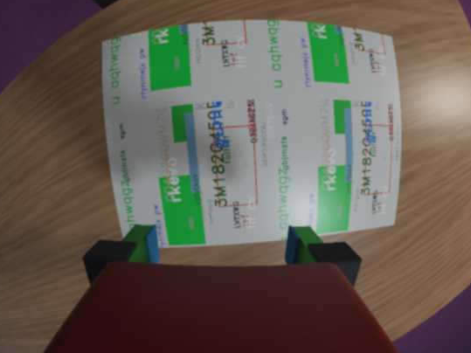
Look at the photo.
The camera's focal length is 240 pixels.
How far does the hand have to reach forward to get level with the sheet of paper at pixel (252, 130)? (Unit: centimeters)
8.6 centimeters more.
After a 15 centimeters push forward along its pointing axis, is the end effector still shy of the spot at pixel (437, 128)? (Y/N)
N
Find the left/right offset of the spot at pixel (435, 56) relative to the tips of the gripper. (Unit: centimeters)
25.5 centimeters to the right or so.
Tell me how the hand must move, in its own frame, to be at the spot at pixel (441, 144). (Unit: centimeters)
Move 26.3 centimeters to the right, 6.6 centimeters up and 8.5 centimeters forward.
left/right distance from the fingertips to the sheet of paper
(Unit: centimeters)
Close to 2.6 centimeters to the right.
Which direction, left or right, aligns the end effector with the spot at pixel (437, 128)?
From what I can see, right.
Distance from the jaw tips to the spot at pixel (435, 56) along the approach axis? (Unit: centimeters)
Close to 8.7 centimeters.
